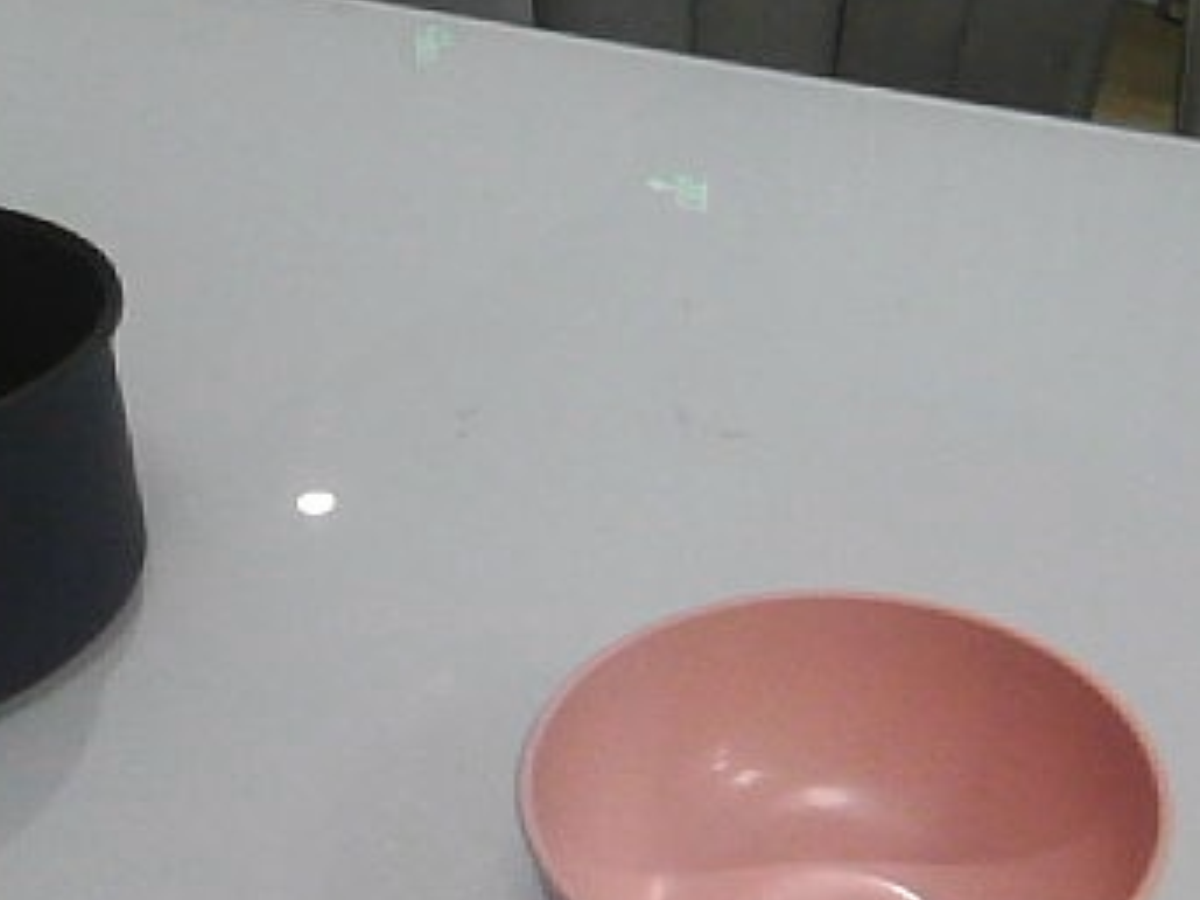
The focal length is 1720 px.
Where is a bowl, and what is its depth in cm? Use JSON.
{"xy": [858, 772], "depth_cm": 41.7}
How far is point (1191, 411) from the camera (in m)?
0.625
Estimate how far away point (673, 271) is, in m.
0.704
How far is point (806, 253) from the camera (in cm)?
72.6
